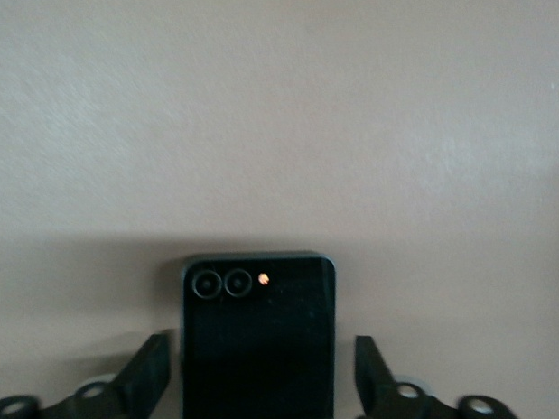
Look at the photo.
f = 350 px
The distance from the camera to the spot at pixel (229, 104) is 16.3cm.
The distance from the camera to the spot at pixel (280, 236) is 17.4cm.
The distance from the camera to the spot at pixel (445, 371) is 21.1cm.
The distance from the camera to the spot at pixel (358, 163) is 18.6cm.
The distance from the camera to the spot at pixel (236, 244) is 16.7cm.
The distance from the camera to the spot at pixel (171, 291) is 15.7cm.
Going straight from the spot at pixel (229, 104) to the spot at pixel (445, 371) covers 20.0cm.
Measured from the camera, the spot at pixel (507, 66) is 21.7cm away.
